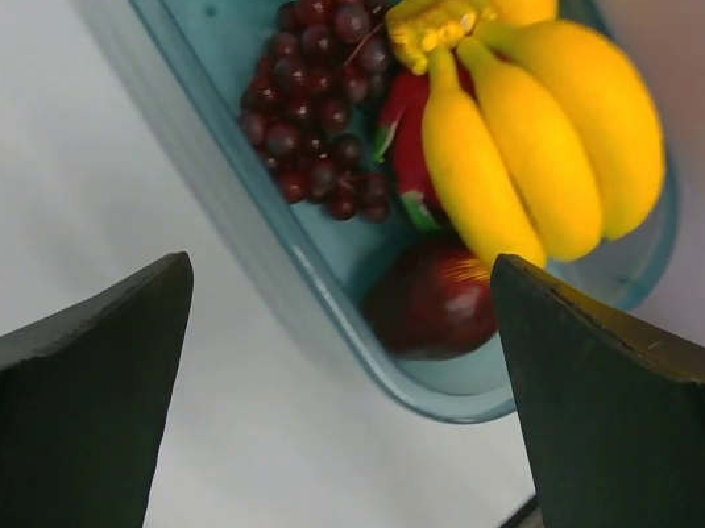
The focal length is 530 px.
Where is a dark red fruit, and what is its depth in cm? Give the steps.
Position in the image: (438, 299)
Opposite edges: (396, 260), (470, 351)
Span in the image = sqrt((470 - 396)^2 + (351 - 260)^2) = 117 px
Physical span ≈ 7.0 cm
Depth = focal length * physical span / span in the image = 530 * 7.0 / 117 = 31.7 cm
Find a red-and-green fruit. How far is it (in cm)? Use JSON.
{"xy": [409, 148], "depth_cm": 30.8}
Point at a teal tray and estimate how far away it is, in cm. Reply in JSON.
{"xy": [270, 200], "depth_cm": 29.2}
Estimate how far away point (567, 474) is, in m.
0.101
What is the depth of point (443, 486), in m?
0.363
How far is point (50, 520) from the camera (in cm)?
8.2
